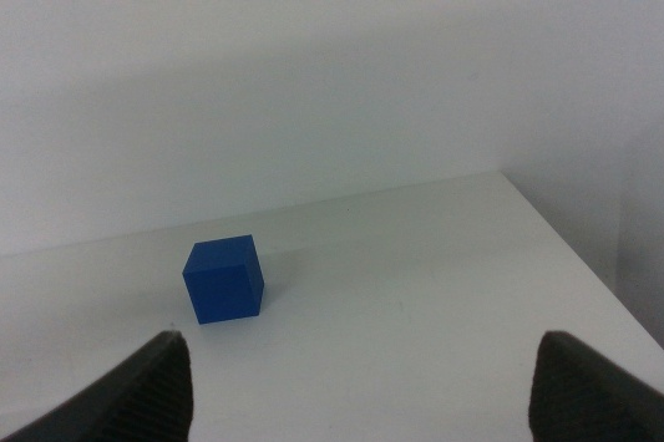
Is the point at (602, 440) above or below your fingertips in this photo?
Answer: Below
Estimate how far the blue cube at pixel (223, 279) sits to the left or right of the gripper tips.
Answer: Left 3.7 inches
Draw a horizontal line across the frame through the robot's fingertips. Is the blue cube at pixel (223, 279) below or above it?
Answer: Above
